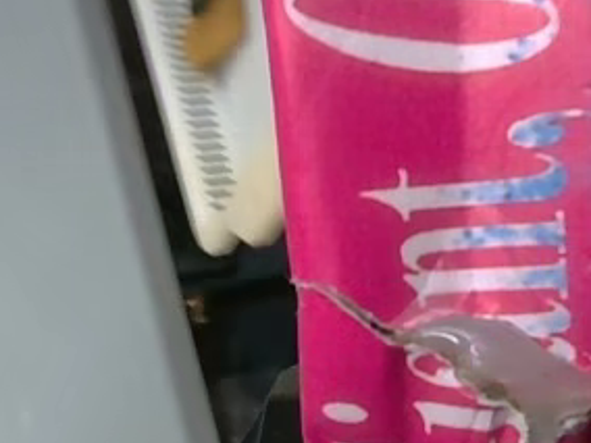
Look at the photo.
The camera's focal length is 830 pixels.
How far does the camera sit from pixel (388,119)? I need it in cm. Looks like 6.2 centimeters.
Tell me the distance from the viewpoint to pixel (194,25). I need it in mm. Maybe 586 millimeters.
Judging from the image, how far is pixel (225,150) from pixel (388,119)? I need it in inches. Around 20.2 inches.
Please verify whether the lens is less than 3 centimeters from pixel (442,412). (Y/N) N
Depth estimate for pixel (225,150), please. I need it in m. It's about 0.571 meters away.
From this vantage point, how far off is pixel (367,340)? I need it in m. Maybe 0.061 meters.
